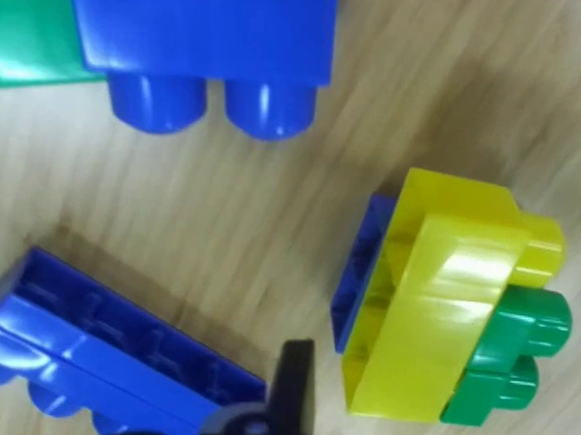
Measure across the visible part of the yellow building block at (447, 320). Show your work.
Actual size: about 9.0 cm
Edges: (411, 420), (496, 186)
Size in the image = sqrt((496 - 411)^2 + (420 - 186)^2) = 249 px
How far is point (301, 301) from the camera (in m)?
0.29
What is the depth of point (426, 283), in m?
0.21
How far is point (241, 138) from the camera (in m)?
0.24
